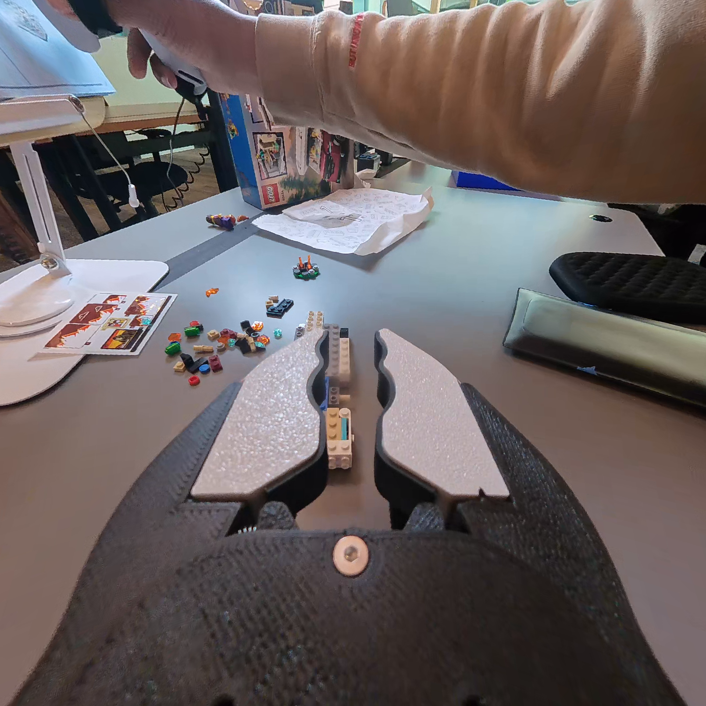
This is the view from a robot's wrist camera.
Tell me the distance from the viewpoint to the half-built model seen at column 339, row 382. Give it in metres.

Roughly 0.231 meters from the viewpoint.

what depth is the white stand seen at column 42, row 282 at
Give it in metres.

0.326 meters or so.

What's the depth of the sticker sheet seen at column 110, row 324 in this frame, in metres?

Roughly 0.283 meters from the viewpoint.

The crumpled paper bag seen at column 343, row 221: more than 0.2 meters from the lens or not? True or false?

true

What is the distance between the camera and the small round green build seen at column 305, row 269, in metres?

Close to 0.366 meters.

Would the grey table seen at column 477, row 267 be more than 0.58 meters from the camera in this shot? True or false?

false

